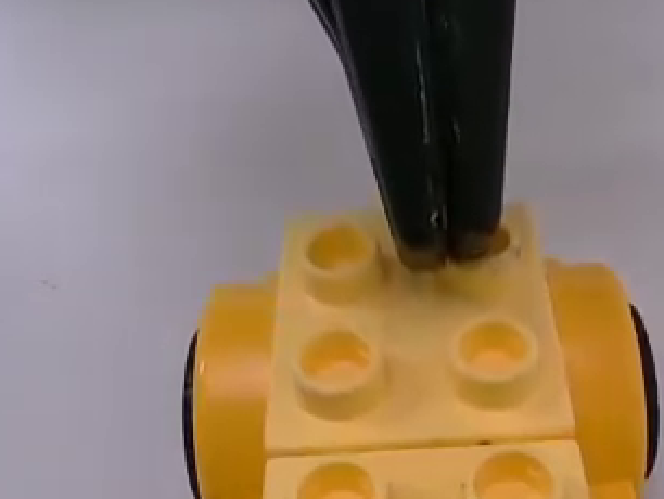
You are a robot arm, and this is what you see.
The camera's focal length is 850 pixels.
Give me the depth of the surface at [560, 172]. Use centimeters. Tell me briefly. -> Close to 17.5 centimetres.
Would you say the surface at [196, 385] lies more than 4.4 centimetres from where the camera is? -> yes
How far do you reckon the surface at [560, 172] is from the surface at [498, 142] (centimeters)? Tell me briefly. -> 9.6 centimetres or so.
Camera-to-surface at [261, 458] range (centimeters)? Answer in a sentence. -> That's 9.9 centimetres.
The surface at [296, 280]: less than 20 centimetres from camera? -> yes
